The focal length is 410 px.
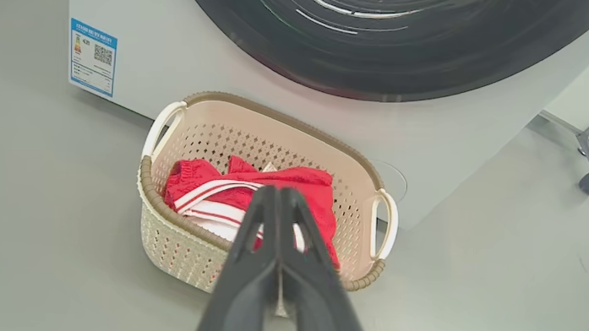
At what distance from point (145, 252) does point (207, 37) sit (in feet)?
0.890

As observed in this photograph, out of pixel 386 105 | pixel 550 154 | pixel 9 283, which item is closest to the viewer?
pixel 9 283

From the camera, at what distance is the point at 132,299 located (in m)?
0.445

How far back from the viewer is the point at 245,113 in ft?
1.756

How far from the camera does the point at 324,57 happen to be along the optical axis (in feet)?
1.504

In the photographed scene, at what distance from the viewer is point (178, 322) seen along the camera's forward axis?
459 millimetres

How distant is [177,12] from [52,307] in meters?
0.353

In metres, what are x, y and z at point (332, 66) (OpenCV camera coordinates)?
(0.042, -0.111, 0.461)

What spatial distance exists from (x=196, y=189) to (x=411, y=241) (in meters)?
0.467

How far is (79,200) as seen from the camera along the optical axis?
1.536ft

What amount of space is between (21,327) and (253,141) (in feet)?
1.073

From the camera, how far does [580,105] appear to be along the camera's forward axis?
1.115 m

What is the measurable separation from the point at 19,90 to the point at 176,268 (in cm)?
30.4

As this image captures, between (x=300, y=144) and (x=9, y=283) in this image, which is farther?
(x=300, y=144)

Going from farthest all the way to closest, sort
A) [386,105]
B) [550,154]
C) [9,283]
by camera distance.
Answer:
[550,154]
[386,105]
[9,283]

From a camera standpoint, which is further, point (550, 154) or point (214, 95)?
point (550, 154)

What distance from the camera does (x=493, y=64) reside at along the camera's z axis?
42.2 cm

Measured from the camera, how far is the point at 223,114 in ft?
1.737

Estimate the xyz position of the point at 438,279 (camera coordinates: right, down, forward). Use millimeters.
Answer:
(257, 204, 762)

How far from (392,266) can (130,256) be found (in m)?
0.433

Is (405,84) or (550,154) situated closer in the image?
(405,84)

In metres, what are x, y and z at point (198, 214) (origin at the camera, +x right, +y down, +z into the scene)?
(-0.108, 0.056, 0.464)

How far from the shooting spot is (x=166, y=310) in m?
0.460
